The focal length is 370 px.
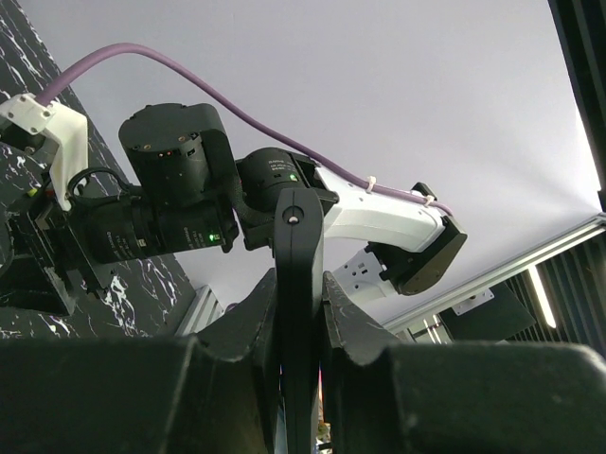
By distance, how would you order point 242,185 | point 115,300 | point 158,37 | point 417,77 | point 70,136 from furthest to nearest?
point 417,77 → point 158,37 → point 115,300 → point 242,185 → point 70,136

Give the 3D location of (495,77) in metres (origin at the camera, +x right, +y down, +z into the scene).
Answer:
(0.415, -0.333, 0.794)

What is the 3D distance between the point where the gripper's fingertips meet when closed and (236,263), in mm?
728

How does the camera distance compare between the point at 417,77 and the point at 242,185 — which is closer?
the point at 242,185

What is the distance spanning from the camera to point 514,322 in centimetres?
97.3

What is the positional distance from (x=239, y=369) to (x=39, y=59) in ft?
2.522

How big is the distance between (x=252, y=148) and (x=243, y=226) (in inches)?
20.90

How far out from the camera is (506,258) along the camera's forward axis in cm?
90.0

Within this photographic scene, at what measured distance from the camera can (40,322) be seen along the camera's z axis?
358 millimetres

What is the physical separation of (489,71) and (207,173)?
760 mm

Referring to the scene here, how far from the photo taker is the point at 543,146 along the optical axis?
838 mm

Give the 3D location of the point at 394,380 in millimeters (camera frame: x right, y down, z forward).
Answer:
(10, 16, 40)

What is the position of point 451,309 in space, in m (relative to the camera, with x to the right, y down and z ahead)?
(0.411, 0.222, 1.030)

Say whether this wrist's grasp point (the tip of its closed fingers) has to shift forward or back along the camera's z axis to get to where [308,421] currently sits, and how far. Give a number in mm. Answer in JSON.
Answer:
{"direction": "back", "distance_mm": 27}

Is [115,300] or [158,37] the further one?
[158,37]

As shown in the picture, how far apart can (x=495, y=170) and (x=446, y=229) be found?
523 millimetres

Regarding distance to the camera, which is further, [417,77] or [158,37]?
[417,77]

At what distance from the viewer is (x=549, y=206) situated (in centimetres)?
87.6

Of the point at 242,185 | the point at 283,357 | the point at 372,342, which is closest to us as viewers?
the point at 372,342

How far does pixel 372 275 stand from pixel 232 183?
263 millimetres

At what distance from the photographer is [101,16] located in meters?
0.717

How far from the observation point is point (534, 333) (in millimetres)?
4116

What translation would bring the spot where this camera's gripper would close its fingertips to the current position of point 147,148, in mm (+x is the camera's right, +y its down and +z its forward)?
(-100, -73, 89)

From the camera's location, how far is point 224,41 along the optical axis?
0.746 metres

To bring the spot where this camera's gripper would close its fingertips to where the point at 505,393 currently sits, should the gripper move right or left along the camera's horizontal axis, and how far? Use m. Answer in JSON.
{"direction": "right", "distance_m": 0.019}

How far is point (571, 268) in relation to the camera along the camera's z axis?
3.128 meters
